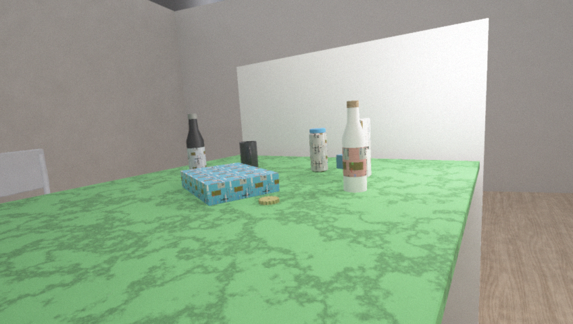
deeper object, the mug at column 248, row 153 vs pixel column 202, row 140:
mug at column 248, row 153
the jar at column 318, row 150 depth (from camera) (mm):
1057
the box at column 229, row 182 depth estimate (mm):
762
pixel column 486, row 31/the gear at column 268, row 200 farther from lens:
pixel column 486, row 31
